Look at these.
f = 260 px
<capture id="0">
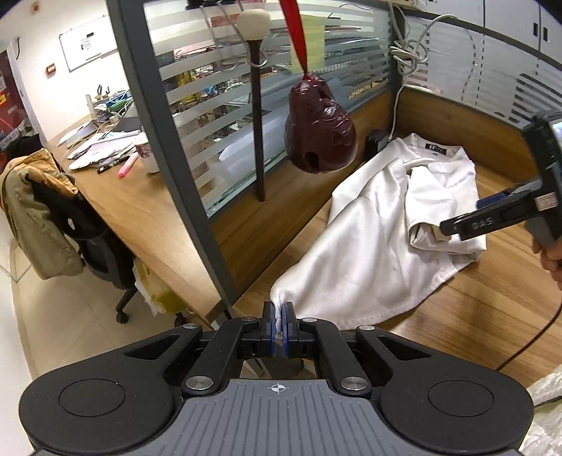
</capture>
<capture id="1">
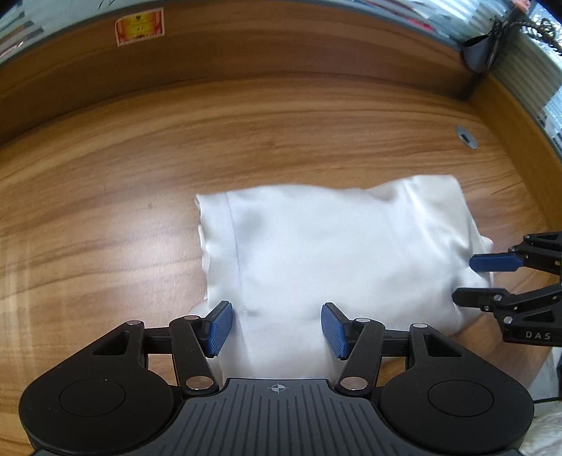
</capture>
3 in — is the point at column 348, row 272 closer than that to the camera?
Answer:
Nope.
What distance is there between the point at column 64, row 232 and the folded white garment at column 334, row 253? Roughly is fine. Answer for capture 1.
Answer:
9 in.
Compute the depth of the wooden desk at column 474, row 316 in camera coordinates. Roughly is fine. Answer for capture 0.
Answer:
10 in.
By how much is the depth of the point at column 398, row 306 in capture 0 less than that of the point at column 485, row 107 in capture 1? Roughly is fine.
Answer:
7 in.
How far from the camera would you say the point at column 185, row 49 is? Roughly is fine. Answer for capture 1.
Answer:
10 in.
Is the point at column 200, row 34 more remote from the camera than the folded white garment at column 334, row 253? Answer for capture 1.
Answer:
Yep.
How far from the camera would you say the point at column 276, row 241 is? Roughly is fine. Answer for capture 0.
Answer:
13 in.
